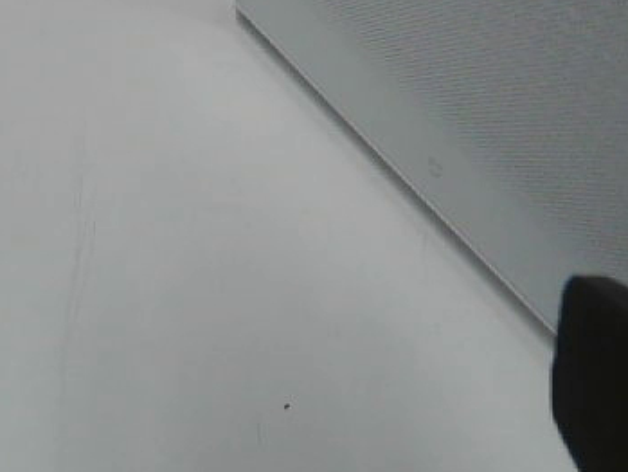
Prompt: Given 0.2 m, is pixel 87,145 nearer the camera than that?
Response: no

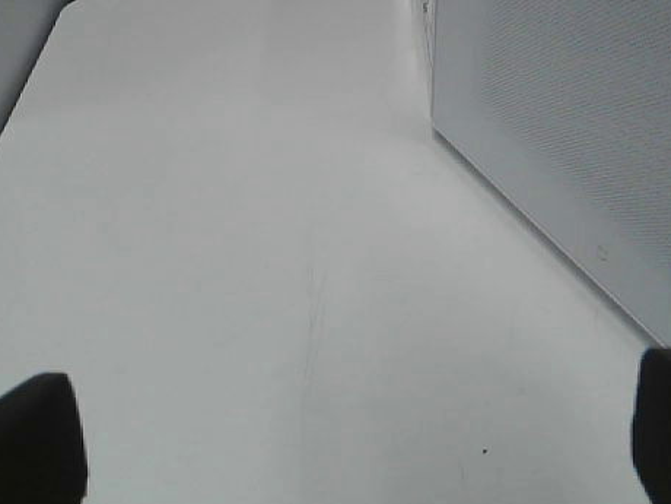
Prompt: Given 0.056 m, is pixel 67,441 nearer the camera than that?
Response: no

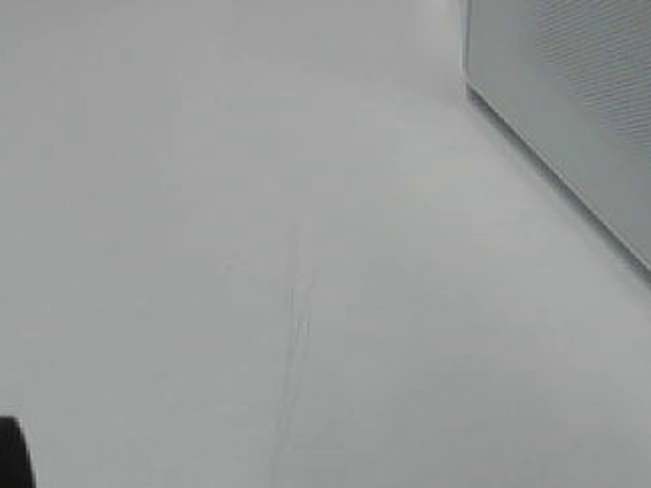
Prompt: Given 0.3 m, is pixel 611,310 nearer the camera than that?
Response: no

